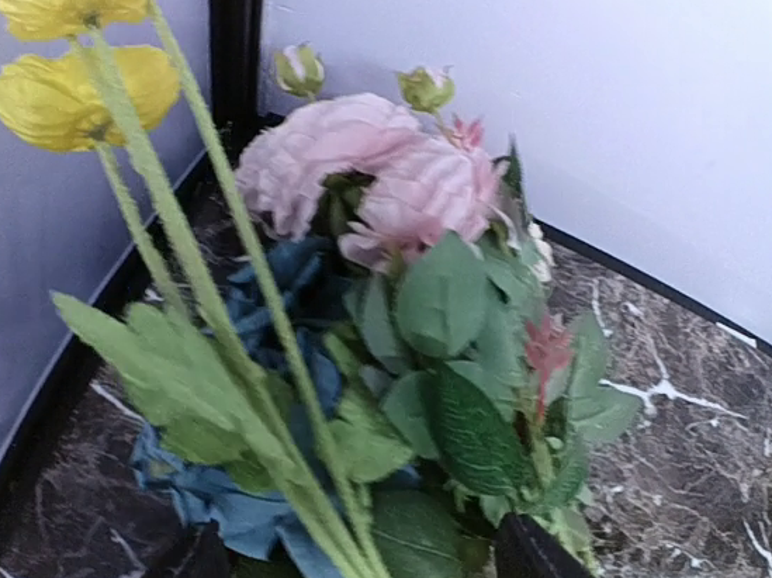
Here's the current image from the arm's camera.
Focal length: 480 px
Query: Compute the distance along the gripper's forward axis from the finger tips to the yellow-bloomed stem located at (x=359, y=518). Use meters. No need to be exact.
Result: ~0.04 m
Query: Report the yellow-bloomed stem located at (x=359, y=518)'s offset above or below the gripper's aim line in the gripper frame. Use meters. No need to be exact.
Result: 0.03 m down
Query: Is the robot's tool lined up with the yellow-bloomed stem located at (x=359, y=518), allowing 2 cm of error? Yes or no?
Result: No
